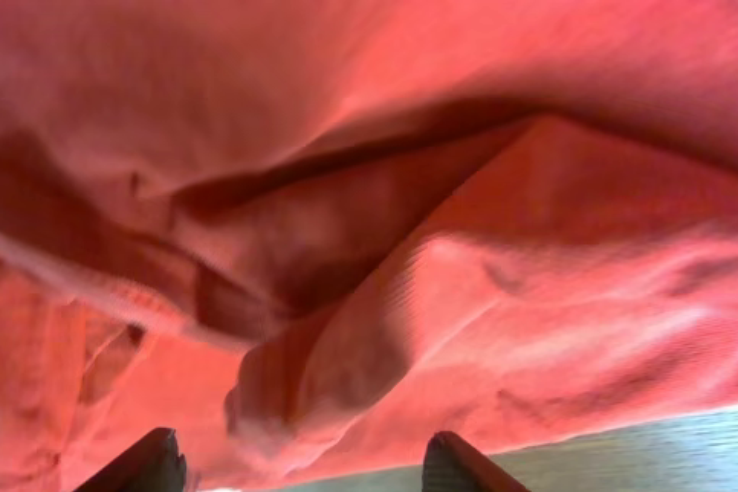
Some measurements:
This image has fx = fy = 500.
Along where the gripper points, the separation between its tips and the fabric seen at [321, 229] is 0.032 m.
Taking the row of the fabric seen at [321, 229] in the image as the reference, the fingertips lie below it.
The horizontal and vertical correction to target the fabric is 0.004 m right and 0.034 m up.
